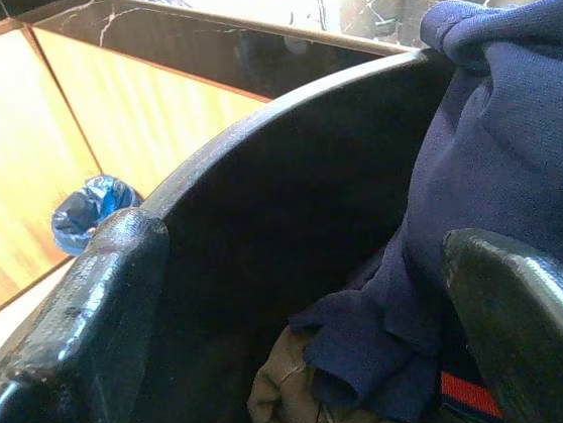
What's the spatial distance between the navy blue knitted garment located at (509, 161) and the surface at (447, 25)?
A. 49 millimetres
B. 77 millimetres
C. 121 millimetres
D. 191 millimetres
B
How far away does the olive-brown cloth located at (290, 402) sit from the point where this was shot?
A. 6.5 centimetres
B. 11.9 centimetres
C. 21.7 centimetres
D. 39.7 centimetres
C
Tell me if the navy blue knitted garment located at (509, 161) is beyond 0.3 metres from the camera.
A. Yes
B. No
B
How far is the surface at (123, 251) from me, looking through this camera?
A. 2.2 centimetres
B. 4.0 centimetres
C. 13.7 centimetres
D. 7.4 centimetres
D
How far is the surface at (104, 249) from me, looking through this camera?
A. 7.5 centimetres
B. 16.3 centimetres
A
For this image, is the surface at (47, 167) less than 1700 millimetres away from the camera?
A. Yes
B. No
A
